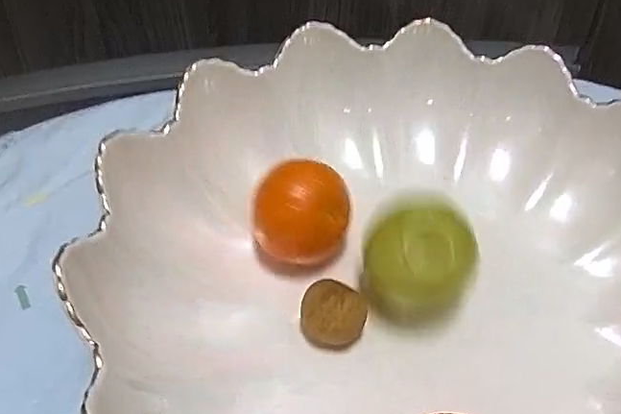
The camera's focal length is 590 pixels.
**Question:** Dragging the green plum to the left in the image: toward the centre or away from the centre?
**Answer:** toward the centre

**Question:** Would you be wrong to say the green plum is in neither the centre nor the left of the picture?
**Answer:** no

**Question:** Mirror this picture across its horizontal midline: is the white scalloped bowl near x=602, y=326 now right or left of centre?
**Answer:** right

